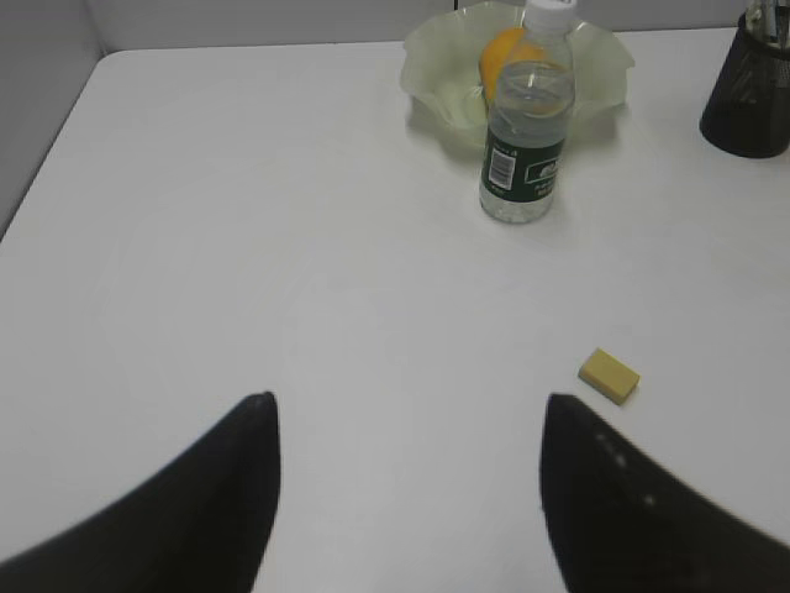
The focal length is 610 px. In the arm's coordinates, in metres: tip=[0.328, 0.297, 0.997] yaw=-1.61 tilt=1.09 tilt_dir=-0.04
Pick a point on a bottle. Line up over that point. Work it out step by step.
Bottle: pixel (531, 110)
Where the gripper would land: below the picture
Gap right in the picture ≈ 0.088 m
Gap up in the picture ≈ 0.306 m
Picture right, in the arm's axes = (cos(yaw), sin(yaw)) = (cos(-1.61), sin(-1.61)) = (-0.039, -0.999)
Picture up, in the arm's axes = (-sin(yaw), cos(yaw)) = (0.999, -0.039)
Move = gap right × picture right + gap up × picture up = 0.088 × (-0.039, -0.999) + 0.306 × (0.999, -0.039) = (0.302, -0.100) m
Goal = tip + move = (0.328, 0.297) + (0.302, -0.100) = (0.630, 0.197) m
Distance to move = √(0.302² + (-0.100)²) = 0.318 m
Lined up before moving (within 0.02 m)? 0.318 ≥ 0.02, so no
